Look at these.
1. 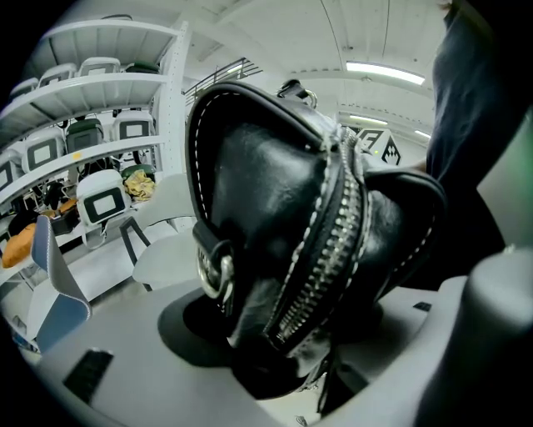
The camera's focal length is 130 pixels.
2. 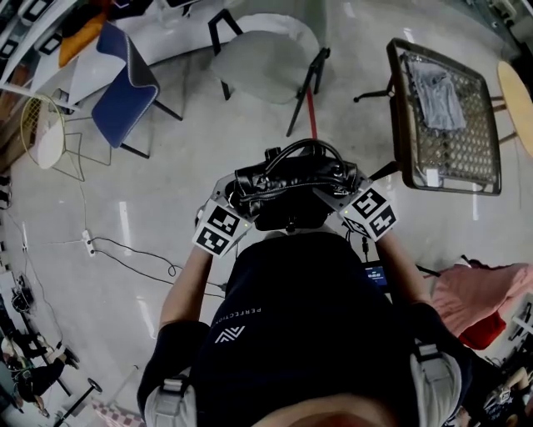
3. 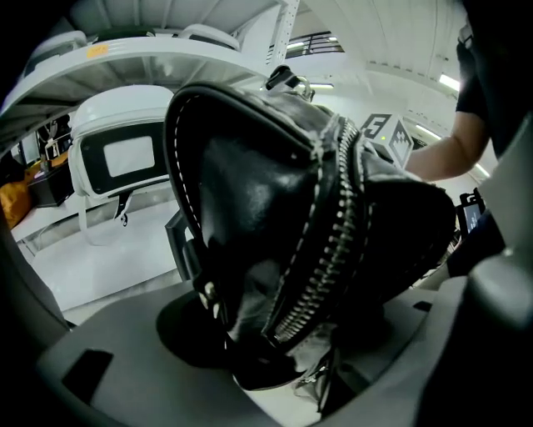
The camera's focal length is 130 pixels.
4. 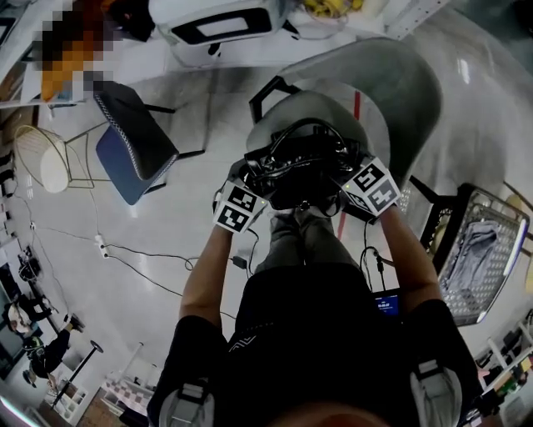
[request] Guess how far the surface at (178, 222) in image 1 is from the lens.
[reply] 102.9 cm
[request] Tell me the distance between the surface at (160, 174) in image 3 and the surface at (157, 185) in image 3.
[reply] 2.9 cm
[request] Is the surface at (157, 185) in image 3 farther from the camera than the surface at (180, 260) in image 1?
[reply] nope
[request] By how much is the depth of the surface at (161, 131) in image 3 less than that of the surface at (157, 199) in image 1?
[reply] 41.3 cm
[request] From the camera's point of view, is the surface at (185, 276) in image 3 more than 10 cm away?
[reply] yep
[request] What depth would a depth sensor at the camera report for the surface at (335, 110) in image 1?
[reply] 327.6 cm
